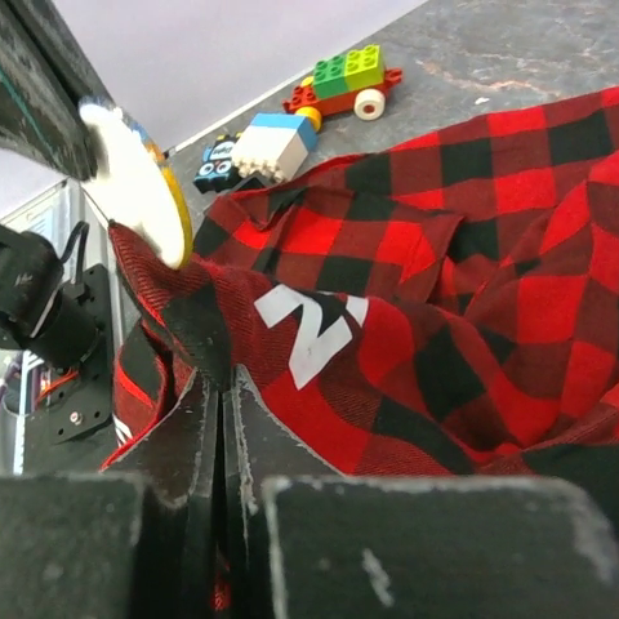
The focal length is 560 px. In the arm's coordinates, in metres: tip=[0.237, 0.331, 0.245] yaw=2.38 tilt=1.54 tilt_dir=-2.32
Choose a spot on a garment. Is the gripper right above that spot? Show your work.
Garment: pixel (453, 295)
Where the gripper would land: (222, 374)
Offset right in the picture: about 0.065 m
Offset up in the picture: about 0.165 m
Picture right, in the arm's axes = (cos(yaw), sin(yaw)) = (cos(2.38), sin(2.38)) = (-0.724, 0.690)
Picture up, in the arm's axes = (-sin(yaw), cos(yaw)) = (-0.690, -0.724)
Move = offset right * picture right + offset up * picture up = 0.065 * (-0.724, 0.690) + 0.165 * (-0.690, -0.724) = (-0.161, -0.075) m
Goal = tip + move = (0.237, 0.331) + (-0.161, -0.075) = (0.076, 0.256) m
Length of the move = sqrt((-0.161)^2 + (-0.075)^2) = 0.178 m
Lined up (within 0.02 m)? 0.178 >= 0.02, so no
